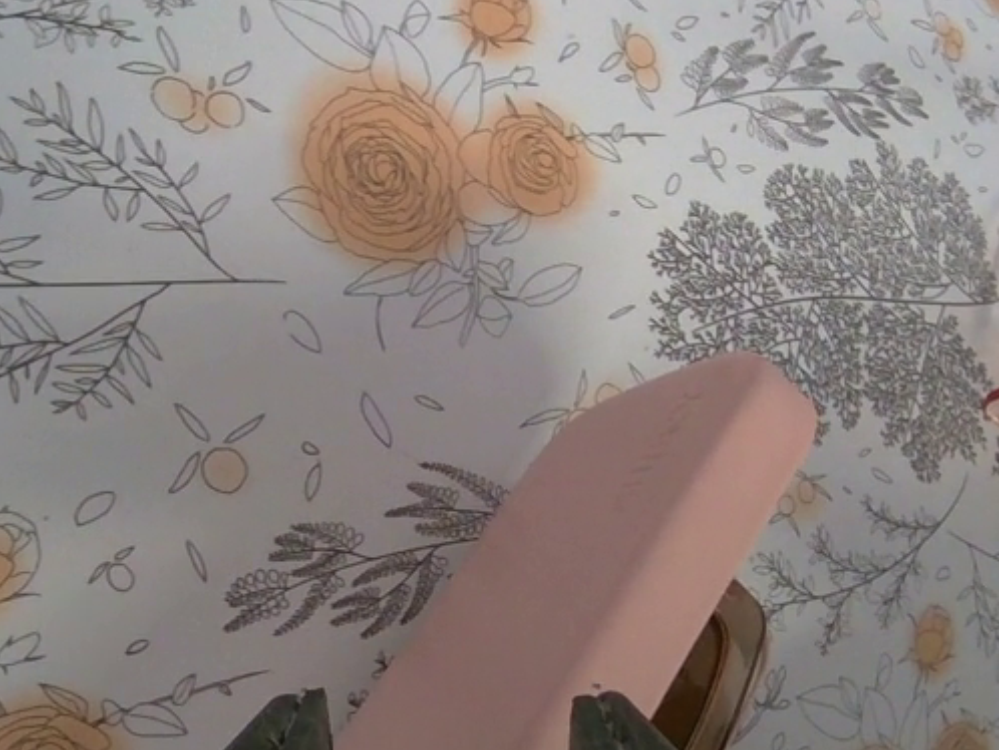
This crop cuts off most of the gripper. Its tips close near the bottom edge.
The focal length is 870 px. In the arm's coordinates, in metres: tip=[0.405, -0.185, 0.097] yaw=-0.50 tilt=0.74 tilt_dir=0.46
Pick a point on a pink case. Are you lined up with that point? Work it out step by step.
Pink case: at (568, 614)
Where the gripper would land if lowered vertically: (247, 659)
Error right in the image: about 0.029 m
Error up in the image: about 0.012 m
Image right, in the arm's axes = (cos(yaw), sin(yaw)) = (cos(-0.50), sin(-0.50)) = (0.878, -0.479)
Image up, in the arm's axes = (-sin(yaw), cos(yaw)) = (0.479, 0.878)
Move = error right * image right + error up * image up = 0.029 * (0.878, -0.479) + 0.012 * (0.479, 0.878) = (0.031, -0.003) m
Target = tip + move = (0.405, -0.185) + (0.031, -0.003) = (0.436, -0.188) m
Length of the move = sqrt(0.031^2 + (-0.003)^2) = 0.031 m
Lined up (within 0.02 m)? 0.031 >= 0.02, so no
